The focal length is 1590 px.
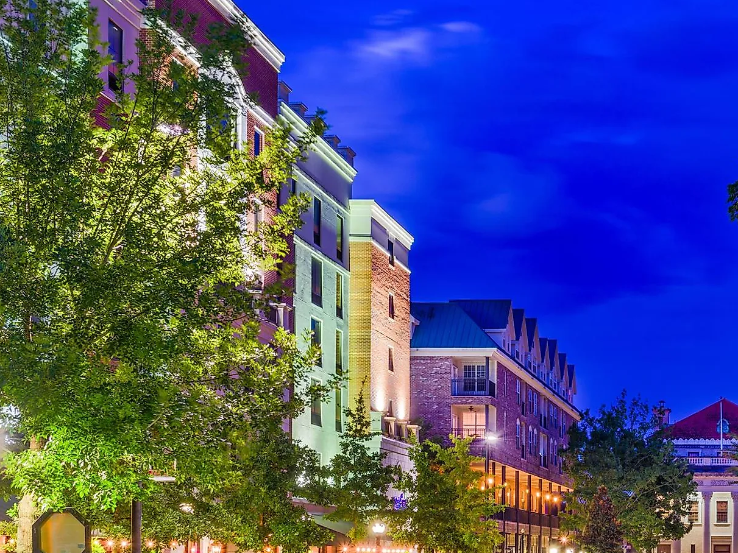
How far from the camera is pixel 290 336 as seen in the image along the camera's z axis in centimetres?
2874

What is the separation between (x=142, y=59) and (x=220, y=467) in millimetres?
6784

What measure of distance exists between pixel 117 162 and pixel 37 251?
7.02 feet

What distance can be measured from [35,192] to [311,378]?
34.1 m

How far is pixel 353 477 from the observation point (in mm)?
55276

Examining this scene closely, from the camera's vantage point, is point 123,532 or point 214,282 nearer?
point 214,282

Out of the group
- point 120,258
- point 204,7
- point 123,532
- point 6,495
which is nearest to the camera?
point 120,258

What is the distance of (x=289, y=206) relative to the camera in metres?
27.4

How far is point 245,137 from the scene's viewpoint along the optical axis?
5376cm

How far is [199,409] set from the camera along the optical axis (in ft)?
82.5

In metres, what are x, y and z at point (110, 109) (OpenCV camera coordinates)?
(-4.01, -2.59, 25.41)

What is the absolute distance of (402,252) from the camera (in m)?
78.0

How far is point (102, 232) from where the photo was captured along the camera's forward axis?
24192 millimetres

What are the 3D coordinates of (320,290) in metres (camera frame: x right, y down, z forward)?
(-1.87, 0.54, 62.20)

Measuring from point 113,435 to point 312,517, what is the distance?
31420 millimetres

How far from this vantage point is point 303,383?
54453 mm

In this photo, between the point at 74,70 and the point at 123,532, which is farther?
the point at 123,532

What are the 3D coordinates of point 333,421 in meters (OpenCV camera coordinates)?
(-1.38, 5.61, 61.78)

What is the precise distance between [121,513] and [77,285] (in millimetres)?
12713

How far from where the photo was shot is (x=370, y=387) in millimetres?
68674

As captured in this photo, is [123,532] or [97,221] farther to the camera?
[123,532]

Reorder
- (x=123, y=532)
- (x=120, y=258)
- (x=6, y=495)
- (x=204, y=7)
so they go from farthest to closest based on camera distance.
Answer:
(x=204, y=7)
(x=123, y=532)
(x=6, y=495)
(x=120, y=258)

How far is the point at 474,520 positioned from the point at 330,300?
412 inches
